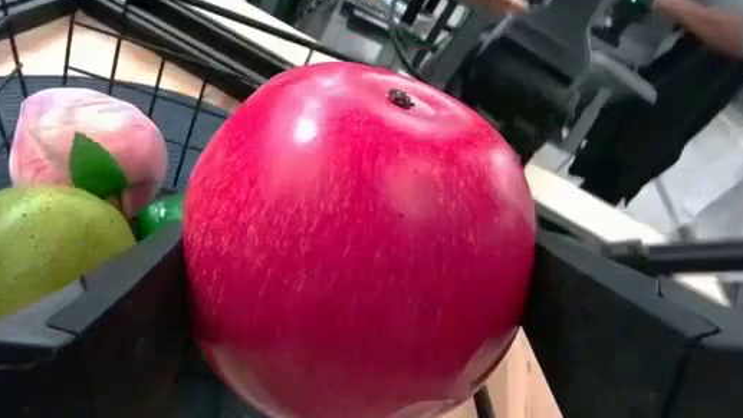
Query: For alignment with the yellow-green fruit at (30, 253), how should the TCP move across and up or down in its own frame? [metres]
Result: Left by 0.122 metres and down by 0.038 metres.
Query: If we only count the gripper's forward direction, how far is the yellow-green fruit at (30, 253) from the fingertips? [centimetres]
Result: Approx. 5.8 centimetres.
